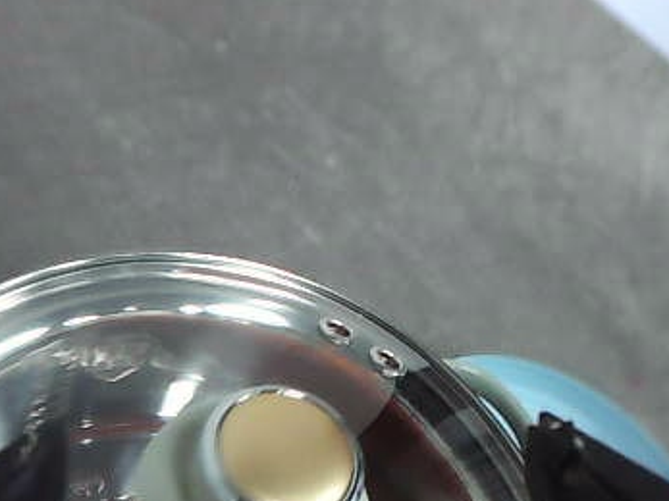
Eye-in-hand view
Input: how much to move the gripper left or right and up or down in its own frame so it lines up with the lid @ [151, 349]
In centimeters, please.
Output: 6.0 to the left, 8.2 down
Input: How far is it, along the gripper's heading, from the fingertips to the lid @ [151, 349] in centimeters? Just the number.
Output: 20.3
